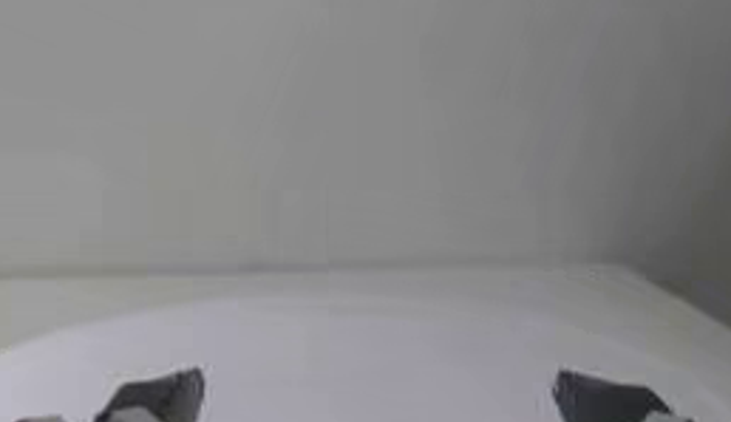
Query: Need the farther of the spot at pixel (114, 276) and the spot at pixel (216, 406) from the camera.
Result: Looks like the spot at pixel (114, 276).
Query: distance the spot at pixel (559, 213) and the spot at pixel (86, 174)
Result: 360 mm or so.
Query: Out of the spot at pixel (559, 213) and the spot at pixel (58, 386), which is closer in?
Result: The spot at pixel (58, 386) is nearer.
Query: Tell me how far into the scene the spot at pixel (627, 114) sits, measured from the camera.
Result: Around 721 mm.
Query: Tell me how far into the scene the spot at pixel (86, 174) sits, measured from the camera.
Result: Close to 665 mm.
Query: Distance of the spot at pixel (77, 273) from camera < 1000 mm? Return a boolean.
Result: True
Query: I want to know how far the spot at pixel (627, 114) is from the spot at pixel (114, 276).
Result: Approximately 408 mm.
